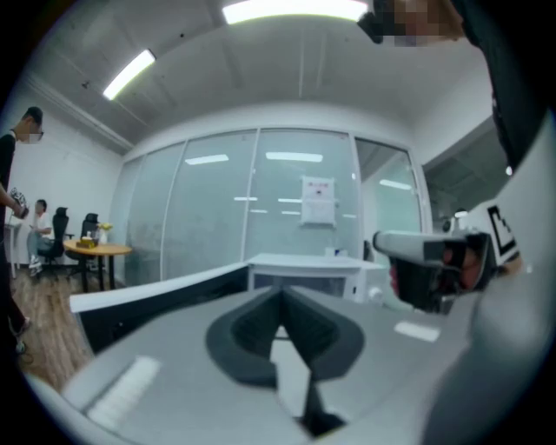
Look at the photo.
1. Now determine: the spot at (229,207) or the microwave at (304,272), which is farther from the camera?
spot at (229,207)
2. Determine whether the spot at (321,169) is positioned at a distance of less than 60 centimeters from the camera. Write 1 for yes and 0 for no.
0
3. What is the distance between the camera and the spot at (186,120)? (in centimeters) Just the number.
153.1
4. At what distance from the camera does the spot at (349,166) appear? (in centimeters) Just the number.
119.9
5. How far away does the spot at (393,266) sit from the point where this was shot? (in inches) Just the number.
5.3
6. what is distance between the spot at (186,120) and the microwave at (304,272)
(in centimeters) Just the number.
267.2
